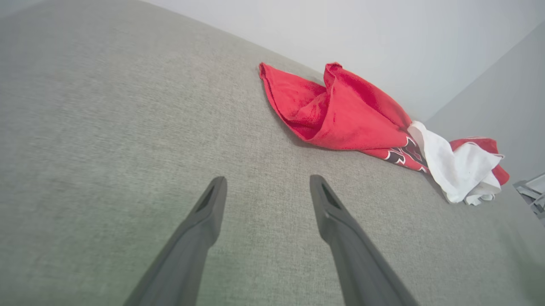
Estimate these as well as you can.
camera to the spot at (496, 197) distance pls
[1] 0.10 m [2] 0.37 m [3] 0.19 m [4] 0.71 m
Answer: 2
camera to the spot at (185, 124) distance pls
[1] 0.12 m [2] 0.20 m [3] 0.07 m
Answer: 2
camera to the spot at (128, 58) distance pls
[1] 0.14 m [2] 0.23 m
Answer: 2
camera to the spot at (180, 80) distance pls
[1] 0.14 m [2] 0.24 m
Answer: 2
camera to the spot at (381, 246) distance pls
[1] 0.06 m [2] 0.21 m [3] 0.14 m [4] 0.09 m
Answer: 2
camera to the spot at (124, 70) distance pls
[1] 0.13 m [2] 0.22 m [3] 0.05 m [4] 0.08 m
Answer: 2
